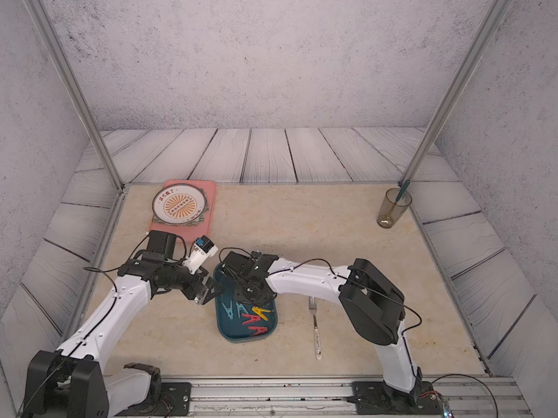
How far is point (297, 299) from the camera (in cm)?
92.0
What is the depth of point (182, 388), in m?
0.76
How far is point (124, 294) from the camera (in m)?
0.53
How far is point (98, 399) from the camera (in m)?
0.42
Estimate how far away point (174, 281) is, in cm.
69.5
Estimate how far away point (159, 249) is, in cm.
66.3
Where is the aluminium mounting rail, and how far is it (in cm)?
(315, 398), 75.9 cm
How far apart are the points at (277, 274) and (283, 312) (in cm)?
33.7
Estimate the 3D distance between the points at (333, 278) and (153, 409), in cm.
53.4
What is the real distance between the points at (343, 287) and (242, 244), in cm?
56.6
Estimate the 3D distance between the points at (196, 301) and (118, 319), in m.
0.26
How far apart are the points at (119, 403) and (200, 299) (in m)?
0.26
